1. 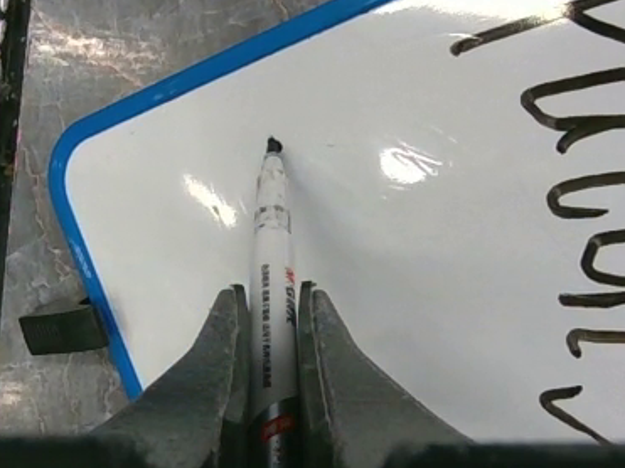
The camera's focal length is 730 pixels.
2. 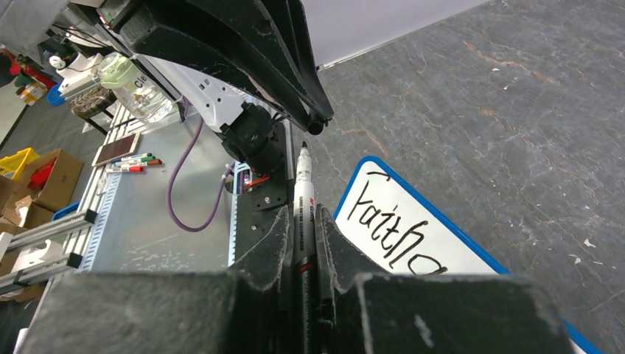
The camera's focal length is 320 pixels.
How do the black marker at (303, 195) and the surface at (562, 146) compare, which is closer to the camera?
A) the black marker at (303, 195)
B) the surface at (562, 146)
A
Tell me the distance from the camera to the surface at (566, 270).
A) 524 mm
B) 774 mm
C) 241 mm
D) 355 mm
D
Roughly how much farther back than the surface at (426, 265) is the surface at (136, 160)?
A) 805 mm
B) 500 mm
B
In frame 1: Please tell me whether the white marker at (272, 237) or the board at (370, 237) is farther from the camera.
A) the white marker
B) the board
B
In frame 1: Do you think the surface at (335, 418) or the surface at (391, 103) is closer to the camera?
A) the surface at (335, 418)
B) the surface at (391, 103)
A
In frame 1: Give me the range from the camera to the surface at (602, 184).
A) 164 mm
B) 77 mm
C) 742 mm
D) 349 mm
A
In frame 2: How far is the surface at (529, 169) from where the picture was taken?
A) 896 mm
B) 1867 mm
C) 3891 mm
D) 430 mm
D
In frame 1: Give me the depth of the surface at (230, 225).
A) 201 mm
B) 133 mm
A
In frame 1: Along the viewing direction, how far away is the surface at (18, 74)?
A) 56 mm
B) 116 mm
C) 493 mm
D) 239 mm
D
